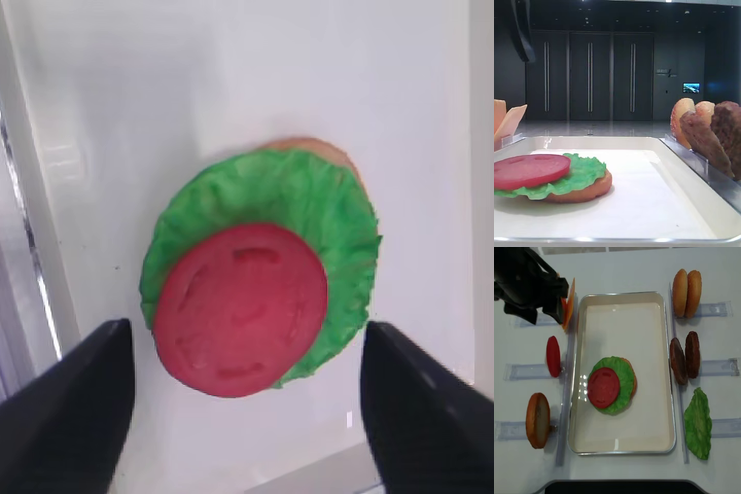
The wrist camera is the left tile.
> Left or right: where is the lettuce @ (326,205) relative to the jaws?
Right, as far as I can tell.
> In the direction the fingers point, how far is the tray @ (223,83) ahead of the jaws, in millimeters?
The tray @ (223,83) is 132mm ahead.
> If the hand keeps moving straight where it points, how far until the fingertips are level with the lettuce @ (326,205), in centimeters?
12.0cm forward.
